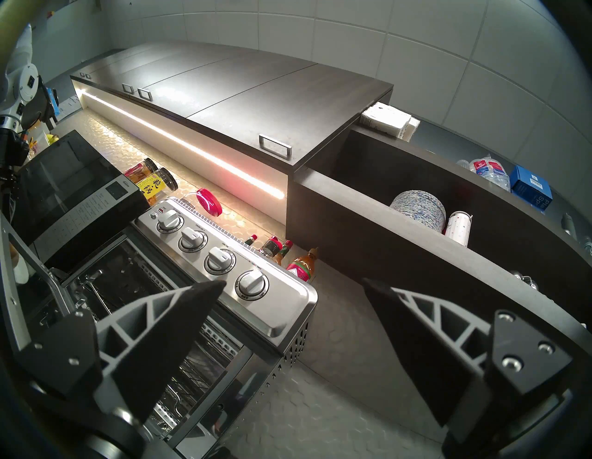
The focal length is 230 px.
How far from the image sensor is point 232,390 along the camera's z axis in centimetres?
25.8

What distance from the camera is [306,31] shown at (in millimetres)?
1680

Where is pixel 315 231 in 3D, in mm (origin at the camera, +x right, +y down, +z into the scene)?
(70, 20, 709)

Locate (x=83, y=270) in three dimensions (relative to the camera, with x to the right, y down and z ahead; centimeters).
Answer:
(-39.0, 8.5, 35.5)

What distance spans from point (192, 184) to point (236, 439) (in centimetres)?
98.1

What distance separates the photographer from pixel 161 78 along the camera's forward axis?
101.1 cm

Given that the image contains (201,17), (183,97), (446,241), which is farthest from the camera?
(201,17)

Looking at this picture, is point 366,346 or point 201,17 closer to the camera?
point 366,346

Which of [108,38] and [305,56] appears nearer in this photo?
[305,56]

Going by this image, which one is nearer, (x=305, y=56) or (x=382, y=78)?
(x=382, y=78)

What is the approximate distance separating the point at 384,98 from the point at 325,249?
803 millimetres

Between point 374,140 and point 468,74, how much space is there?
1.205 meters

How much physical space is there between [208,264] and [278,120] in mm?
569

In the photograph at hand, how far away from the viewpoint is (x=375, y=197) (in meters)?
0.947

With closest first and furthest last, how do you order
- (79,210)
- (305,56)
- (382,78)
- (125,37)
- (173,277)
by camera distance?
1. (173,277)
2. (79,210)
3. (382,78)
4. (305,56)
5. (125,37)

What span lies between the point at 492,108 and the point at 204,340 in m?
2.036

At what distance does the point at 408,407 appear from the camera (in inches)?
20.31

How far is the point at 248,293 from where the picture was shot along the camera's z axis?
32.3 cm

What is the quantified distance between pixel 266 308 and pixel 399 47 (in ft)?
6.302

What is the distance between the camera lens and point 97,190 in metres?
0.435

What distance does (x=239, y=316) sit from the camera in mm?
310

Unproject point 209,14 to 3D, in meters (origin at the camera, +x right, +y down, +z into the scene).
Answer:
(-0.902, -2.277, 2.020)

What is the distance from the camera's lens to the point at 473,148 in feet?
4.779
